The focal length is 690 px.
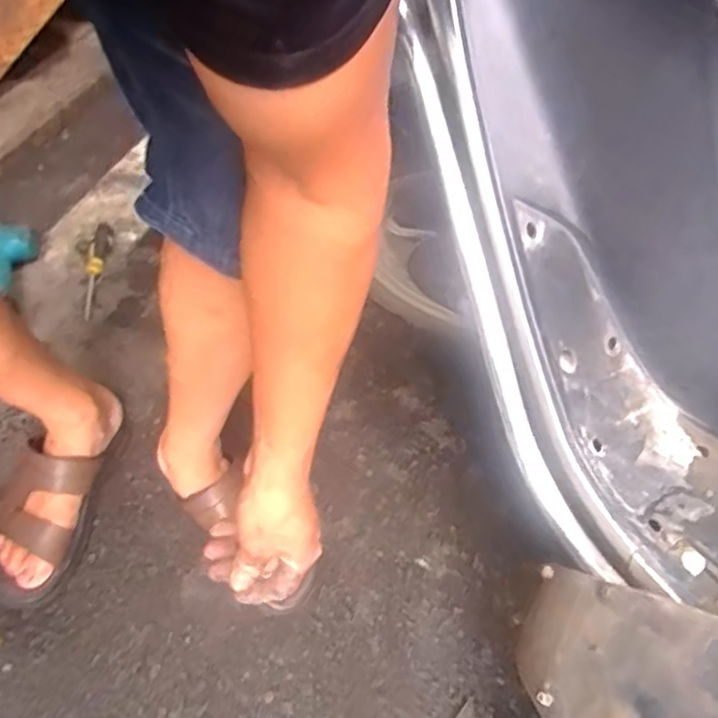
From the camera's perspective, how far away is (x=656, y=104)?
1.389ft

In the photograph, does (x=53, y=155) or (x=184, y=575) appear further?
(x=53, y=155)

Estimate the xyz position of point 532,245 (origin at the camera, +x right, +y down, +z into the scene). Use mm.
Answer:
(125, -82, 501)

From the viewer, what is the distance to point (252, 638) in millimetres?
732

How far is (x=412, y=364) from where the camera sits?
0.99 metres

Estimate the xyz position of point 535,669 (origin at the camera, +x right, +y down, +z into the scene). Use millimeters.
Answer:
(126, 221, 494)

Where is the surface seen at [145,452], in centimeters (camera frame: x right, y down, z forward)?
(-27.1, 11.9, 88.3)

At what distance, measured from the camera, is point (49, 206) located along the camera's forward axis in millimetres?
1298

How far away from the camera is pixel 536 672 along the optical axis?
49.4 cm

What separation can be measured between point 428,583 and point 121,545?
1.158 feet

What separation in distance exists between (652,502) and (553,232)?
0.21 metres

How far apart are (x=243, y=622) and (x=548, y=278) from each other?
0.49m

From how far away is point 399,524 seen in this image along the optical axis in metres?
0.83

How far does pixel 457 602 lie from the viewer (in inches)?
30.16

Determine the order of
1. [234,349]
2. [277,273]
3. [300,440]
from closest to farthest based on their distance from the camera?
[277,273] → [300,440] → [234,349]

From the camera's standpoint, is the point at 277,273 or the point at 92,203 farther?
the point at 92,203

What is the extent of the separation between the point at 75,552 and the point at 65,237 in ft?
1.89

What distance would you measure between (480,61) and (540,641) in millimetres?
409

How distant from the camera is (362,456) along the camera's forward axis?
893 mm

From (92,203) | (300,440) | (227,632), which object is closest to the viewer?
(300,440)

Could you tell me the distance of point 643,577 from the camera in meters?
0.48

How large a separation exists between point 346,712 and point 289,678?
0.07 meters
